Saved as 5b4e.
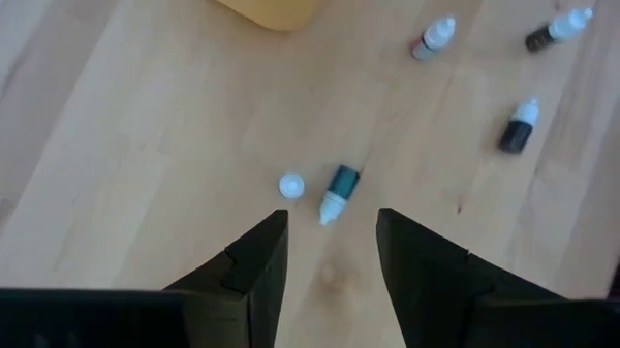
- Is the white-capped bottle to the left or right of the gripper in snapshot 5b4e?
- right
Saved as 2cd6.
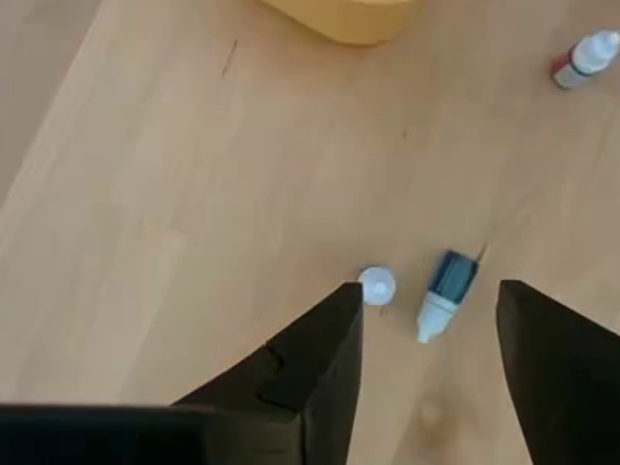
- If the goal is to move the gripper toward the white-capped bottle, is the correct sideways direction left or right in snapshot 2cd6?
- right
